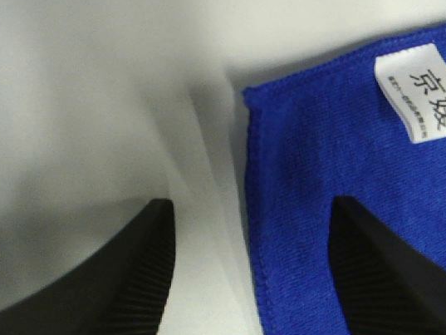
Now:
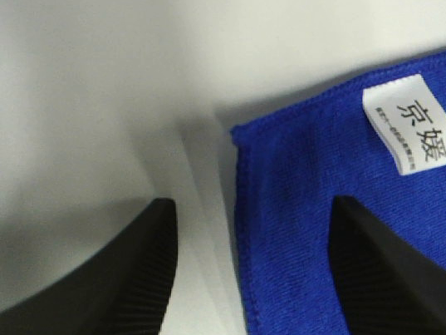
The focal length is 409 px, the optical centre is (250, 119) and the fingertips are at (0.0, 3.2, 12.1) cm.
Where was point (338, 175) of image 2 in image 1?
[348, 144]
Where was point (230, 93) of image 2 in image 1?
[241, 57]
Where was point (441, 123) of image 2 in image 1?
out of view
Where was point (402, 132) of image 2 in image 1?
[414, 101]
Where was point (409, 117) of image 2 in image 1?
[422, 86]
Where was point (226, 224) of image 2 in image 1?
[236, 190]
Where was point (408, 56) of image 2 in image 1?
[422, 24]
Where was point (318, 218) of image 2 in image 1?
[327, 186]
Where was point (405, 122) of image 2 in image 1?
[418, 91]
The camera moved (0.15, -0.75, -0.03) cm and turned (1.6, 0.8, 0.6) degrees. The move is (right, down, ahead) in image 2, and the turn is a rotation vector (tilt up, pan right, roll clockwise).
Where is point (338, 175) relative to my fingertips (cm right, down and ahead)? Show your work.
Same point in image 1: (348, 144)
Lens distortion: small
Without the rotation = (348, 144) rotated by (-1.6, -0.8, -0.6) degrees = (342, 154)
Disparity in y = 154 - 175 = -21 px
Pixels from centre = 154 - 119 = 35 px
Depth = (focal length * move down - pixels from centre * move ahead) / disparity = (409 * (-0.75) - 35 * (-0.03)) / (-21) = (-306.75 - (-1.05)) / (-21) = -305.7 / (-21) = 14.6 cm
Right of the camera = (x - centre x) * depth / focal length = (338 - 250) * 14.6 / 409 = 3.1 cm
Down from the camera = (y - centre y) * depth / focal length = (175 - 119) * 14.6 / 409 = 2.0 cm
From the fingertips = (right, down, depth) - fingertips = (3.1, 2.0, 14.6) - (0.0, 3.2, 12.1) = (3.1, -1.2, 2.5) cm
Between the fingers? no
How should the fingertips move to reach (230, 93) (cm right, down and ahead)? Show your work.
Same point in image 1: (241, 57)
Lens distortion: small
Without the rotation = (241, 57) rotated by (-1.6, -0.8, -0.6) degrees = (235, 69)
Disparity in y = 69 - 93 = -24 px
Pixels from centre = 69 - 119 = -50 px
Depth = (focal length * move down - pixels from centre * move ahead) / disparity = (409 * (-0.75) - (-50) * (-0.03)) / (-24) = (-306.75 - 1.5) / (-24) = -308.25 / (-24) = 12.8 cm
Right of the camera = (x - centre x) * depth / focal length = (230 - 250) * 12.8 / 409 = -0.6 cm
Down from the camera = (y - centre y) * depth / focal length = (93 - 119) * 12.8 / 409 = -0.8 cm
From the fingertips = (right, down, depth) - fingertips = (-0.6, -0.8, 12.8) - (0.0, 3.2, 12.1) = (-0.6, -4.0, 0.7) cm
Between the fingers? no
